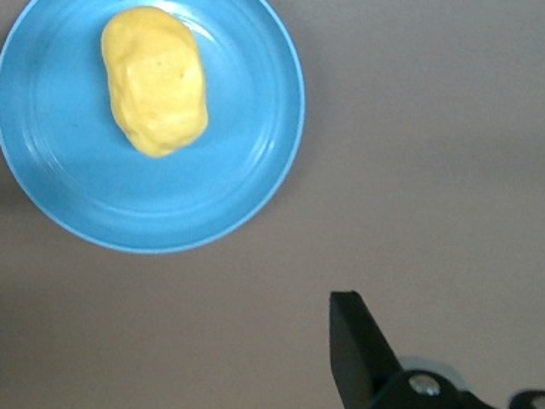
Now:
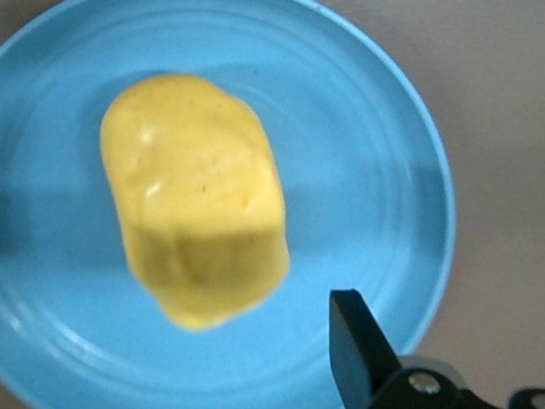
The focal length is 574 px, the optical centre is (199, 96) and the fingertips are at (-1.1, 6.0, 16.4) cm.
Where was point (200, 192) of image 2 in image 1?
[157, 65]
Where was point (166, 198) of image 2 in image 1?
[138, 69]
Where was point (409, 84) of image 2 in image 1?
[278, 19]
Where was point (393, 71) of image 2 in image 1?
[269, 11]
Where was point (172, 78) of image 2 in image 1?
[144, 8]
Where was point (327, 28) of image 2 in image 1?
out of view
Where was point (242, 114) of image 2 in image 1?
[182, 27]
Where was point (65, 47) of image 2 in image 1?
out of view
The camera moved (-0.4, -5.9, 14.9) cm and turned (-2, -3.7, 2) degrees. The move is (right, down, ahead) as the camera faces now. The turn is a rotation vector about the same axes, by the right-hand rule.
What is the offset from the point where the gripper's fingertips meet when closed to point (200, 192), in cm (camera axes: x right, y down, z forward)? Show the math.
Same point in image 1: (157, 65)
Lens distortion: small
Corrected for the turn = (157, 65) rotated by (2, 3.7, -2) degrees = (193, 46)
Shift in y = 46 - 192 = -146 px
Pixels from centre = 46 - 96 = -50 px
Depth = (focal length * move down - pixels from centre * move ahead) / shift = (574 * (-5.9) - (-50) * 14.9) / (-146) = (-3386.6 - (-745)) / (-146) = -2641.6 / (-146) = 18.1 cm
Right of the camera = (x - centre x) * depth / focal length = (200 - 199) * 18.1 / 574 = 0.0 cm
Down from the camera = (y - centre y) * depth / focal length = (192 - 96) * 18.1 / 574 = 3.0 cm
Offset = (right, down, depth) - fingertips = (0.0, 3.0, 18.1) - (-1.1, 6.0, 16.4) = (1.1, -3.0, 1.7) cm
Is that point where the fingertips would close? no
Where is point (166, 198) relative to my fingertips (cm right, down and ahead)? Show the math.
Same point in image 1: (138, 69)
Lens distortion: small
Corrected for the turn = (138, 69) rotated by (2, 3.7, -2) degrees = (174, 51)
Shift in y = 51 - 198 = -147 px
Pixels from centre = 51 - 96 = -45 px
Depth = (focal length * move down - pixels from centre * move ahead) / shift = (574 * (-5.9) - (-45) * 14.9) / (-147) = (-3386.6 - (-670.5)) / (-147) = -2716.1 / (-147) = 18.5 cm
Right of the camera = (x - centre x) * depth / focal length = (166 - 199) * 18.5 / 574 = -1.1 cm
Down from the camera = (y - centre y) * depth / focal length = (198 - 96) * 18.5 / 574 = 3.3 cm
Offset = (right, down, depth) - fingertips = (-1.1, 3.3, 18.5) - (-1.1, 6.0, 16.4) = (0.0, -2.7, 2.1) cm
Is that point where the fingertips would close? no
